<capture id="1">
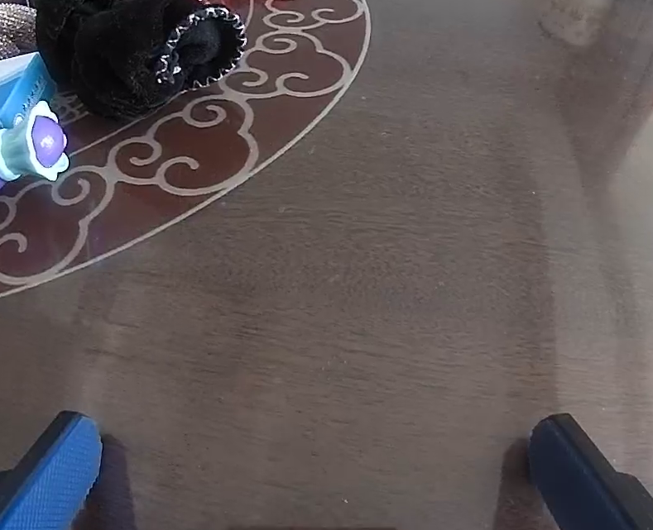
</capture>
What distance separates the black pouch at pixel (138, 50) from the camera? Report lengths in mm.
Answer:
139
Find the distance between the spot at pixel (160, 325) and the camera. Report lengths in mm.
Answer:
129
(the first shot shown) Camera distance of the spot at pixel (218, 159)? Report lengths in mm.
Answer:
164
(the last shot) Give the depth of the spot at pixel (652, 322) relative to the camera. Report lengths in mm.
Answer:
132
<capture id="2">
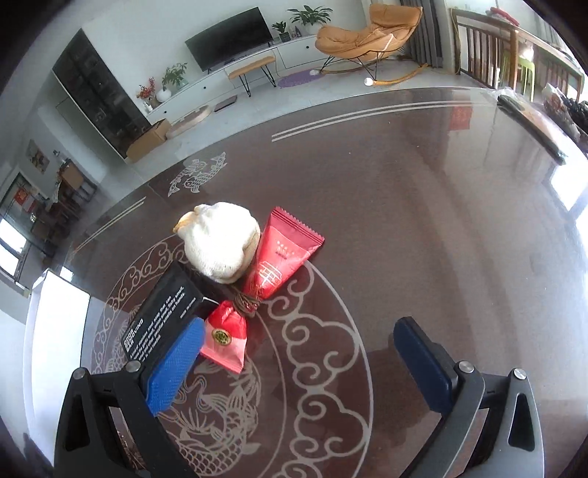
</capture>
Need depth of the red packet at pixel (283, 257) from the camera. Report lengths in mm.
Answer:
158
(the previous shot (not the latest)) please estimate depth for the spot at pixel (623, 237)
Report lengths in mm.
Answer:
151
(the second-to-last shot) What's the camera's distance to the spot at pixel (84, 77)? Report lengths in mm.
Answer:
151
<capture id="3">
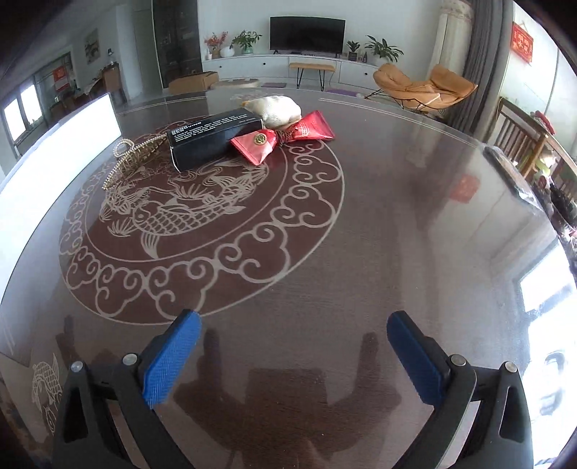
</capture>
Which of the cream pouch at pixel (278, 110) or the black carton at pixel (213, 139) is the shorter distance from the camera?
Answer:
black carton
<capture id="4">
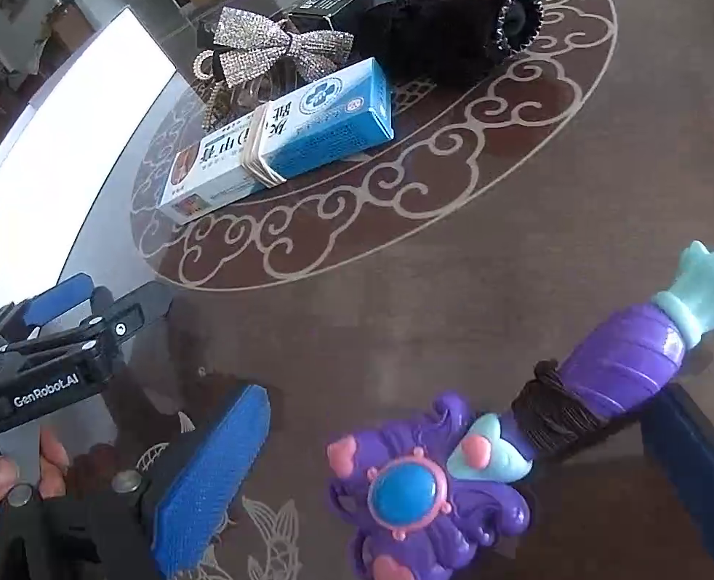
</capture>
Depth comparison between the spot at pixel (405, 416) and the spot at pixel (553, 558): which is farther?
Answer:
spot at pixel (405, 416)
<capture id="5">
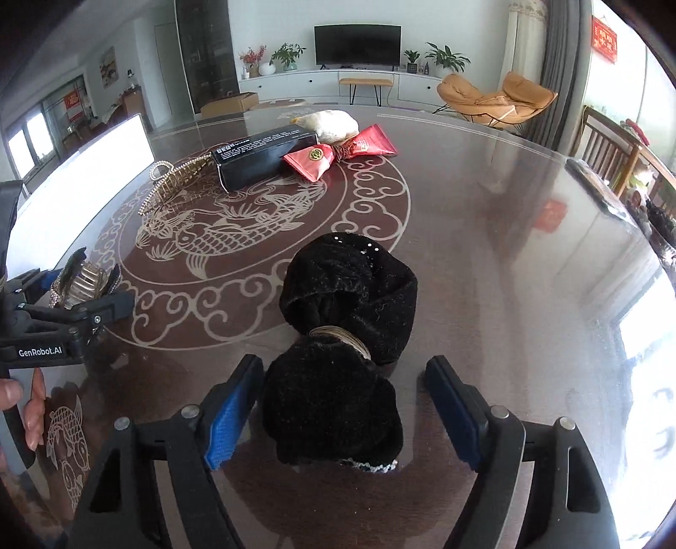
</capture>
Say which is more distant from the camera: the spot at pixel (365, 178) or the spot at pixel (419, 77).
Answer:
spot at pixel (419, 77)
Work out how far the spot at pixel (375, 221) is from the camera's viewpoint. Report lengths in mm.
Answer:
191
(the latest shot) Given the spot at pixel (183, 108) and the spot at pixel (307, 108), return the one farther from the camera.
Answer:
spot at pixel (183, 108)
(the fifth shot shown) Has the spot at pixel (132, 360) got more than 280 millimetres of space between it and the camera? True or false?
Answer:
False
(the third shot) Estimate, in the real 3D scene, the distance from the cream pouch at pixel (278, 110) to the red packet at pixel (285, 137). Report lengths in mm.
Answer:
45
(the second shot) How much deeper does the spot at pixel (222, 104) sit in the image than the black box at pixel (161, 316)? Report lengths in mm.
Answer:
1859
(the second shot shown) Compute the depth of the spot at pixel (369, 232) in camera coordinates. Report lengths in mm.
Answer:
167
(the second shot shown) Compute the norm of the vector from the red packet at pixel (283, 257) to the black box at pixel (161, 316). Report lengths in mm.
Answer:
105
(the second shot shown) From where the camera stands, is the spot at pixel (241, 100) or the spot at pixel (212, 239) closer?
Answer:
spot at pixel (212, 239)
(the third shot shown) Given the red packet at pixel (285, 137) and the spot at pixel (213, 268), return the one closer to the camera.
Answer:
spot at pixel (213, 268)
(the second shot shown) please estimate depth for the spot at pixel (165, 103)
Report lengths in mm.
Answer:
1953
